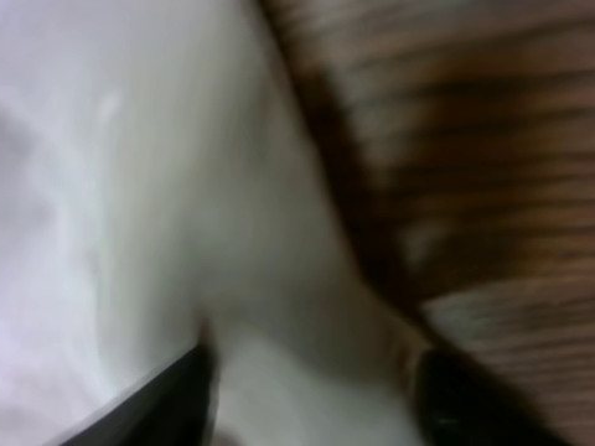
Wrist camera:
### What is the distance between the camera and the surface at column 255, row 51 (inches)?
3.6

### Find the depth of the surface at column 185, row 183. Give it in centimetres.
10.3

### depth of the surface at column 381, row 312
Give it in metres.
0.108

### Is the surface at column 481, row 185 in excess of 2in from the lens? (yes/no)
yes

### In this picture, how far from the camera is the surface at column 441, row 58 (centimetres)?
8.7

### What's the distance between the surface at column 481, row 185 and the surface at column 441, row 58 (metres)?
0.031

